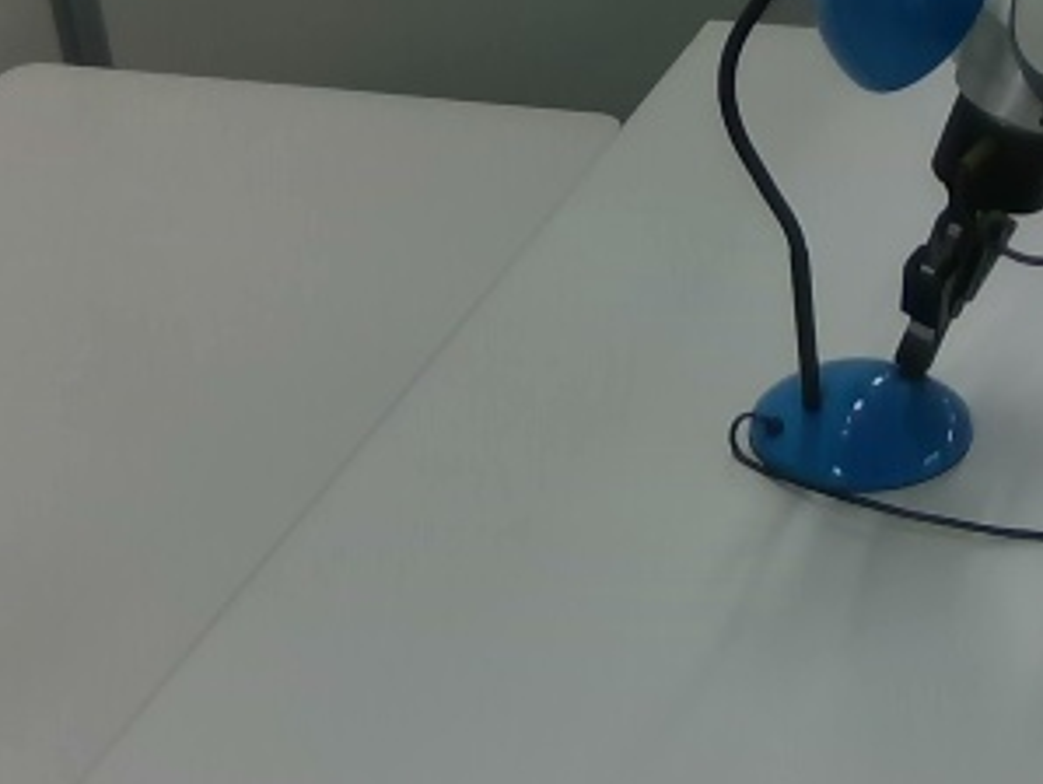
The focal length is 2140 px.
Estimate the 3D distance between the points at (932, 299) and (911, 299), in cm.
2.4
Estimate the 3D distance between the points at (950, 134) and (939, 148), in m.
0.01
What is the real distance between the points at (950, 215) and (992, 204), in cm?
2.6
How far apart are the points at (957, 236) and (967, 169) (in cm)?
4.0
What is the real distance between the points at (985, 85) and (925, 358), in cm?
19.0
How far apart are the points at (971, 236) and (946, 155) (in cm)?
4.9
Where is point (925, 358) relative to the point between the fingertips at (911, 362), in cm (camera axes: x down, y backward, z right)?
-0.1, 1.3, 0.7
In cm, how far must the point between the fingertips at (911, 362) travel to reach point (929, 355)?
1.8
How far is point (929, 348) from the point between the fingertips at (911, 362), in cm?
2.0
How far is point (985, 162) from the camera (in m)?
1.23
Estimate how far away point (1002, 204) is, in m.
1.24
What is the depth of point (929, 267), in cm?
124.7
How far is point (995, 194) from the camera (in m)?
1.24
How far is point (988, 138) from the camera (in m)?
1.23
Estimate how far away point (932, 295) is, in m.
1.26
